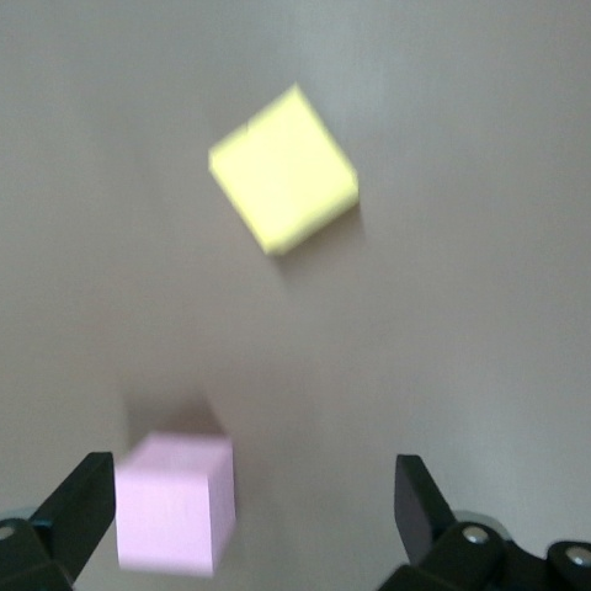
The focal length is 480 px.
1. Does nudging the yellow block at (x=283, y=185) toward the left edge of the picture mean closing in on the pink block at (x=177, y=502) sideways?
yes
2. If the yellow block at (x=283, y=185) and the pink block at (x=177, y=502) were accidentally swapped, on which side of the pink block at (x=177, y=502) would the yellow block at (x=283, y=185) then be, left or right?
left
